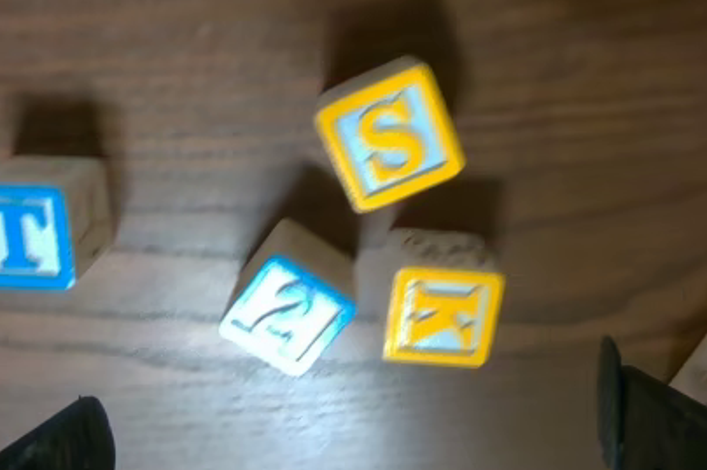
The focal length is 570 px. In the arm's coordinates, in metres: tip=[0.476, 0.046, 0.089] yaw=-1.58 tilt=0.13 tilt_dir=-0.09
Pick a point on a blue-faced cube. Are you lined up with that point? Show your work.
Blue-faced cube: pixel (293, 310)
Spot straight below the gripper: (337, 259)
Gap right in the picture ~ -0.013 m
Gap up in the picture ~ -0.010 m
Picture right, in the arm's axes = (cos(yaw), sin(yaw)) = (cos(-1.58), sin(-1.58)) = (-0.009, -1.000)
Picture up, in the arm's axes = (-sin(yaw), cos(yaw)) = (1.000, -0.009)
Move = gap right * picture right + gap up * picture up = -0.013 * (-0.009, -1.000) + (-0.010) * (1.000, -0.009) = (-0.010, 0.013) m
New position = tip + move = (0.476, 0.046) + (-0.010, 0.013) = (0.466, 0.059) m
Length of the move = sqrt((-0.010)**2 + 0.013**2) = 0.016 m
Lined up (within 0.02 m)? 0.016 < 0.02, so yes
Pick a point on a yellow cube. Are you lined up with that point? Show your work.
Yellow cube: pixel (447, 282)
Spot straight below the gripper: (337, 259)
Gap right in the picture ~ 0.030 m
Gap up in the picture ~ -0.002 m
Picture right, in the arm's axes = (cos(yaw), sin(yaw)) = (cos(-1.58), sin(-1.58)) = (-0.009, -1.000)
Picture up, in the arm's axes = (-sin(yaw), cos(yaw)) = (1.000, -0.009)
Move = gap right * picture right + gap up * picture up = 0.030 * (-0.009, -1.000) + (-0.002) * (1.000, -0.009) = (-0.002, -0.030) m
New position = tip + move = (0.476, 0.046) + (-0.002, -0.030) = (0.474, 0.016) m
Length of the move = sqrt((-0.002)**2 + (-0.030)**2) = 0.030 m
Lined up (within 0.02 m)? 0.030 >= 0.02, so no
